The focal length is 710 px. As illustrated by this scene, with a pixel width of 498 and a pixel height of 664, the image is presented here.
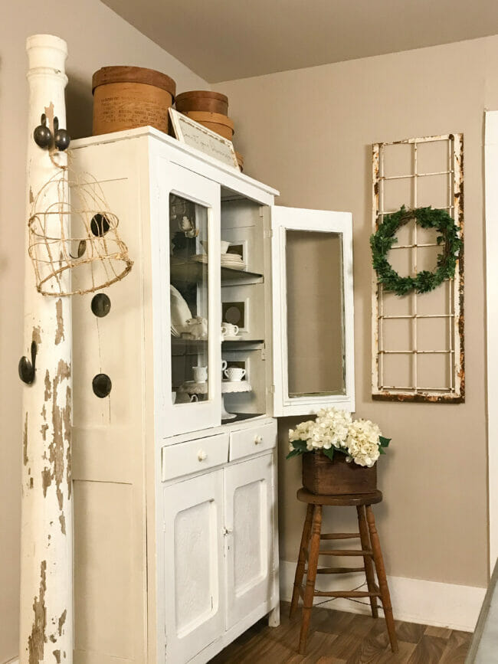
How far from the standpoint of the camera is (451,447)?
3393mm

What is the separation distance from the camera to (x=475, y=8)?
3055mm

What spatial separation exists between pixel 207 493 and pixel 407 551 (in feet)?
4.27

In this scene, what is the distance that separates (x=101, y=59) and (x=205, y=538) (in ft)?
6.68

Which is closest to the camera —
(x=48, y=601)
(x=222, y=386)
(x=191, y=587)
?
(x=48, y=601)

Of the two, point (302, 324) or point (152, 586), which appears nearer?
point (152, 586)

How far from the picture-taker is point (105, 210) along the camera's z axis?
2.47m

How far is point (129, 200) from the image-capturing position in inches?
95.3

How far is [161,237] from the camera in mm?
2447

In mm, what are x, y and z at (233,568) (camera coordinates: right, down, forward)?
(-64, 963, 2875)

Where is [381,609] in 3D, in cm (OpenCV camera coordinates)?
(66, 138, 353)

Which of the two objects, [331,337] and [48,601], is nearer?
[48,601]

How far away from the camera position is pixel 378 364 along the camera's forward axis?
3.51 metres

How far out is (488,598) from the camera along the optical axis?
3.83 feet

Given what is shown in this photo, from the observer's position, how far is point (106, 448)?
243 cm

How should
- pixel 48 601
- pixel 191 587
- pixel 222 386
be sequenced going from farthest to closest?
pixel 222 386
pixel 191 587
pixel 48 601

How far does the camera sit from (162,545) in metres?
2.39

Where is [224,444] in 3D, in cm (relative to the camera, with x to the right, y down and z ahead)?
(-10, 45, 280)

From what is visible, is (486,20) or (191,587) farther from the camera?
(486,20)

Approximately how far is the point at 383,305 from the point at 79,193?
1664 millimetres

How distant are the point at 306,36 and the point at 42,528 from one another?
2.48 meters

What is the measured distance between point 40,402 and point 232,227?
1404mm

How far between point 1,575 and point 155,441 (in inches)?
29.0
